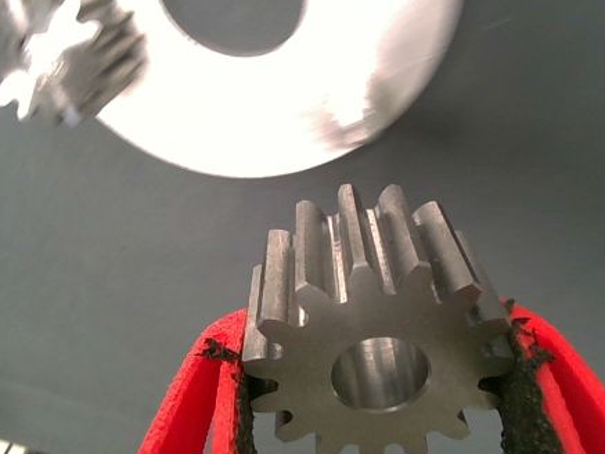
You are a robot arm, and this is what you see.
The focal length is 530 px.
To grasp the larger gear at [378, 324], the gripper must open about 39 millimetres.
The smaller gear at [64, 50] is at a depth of 148 millimetres.
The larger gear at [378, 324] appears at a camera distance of 77 millimetres.
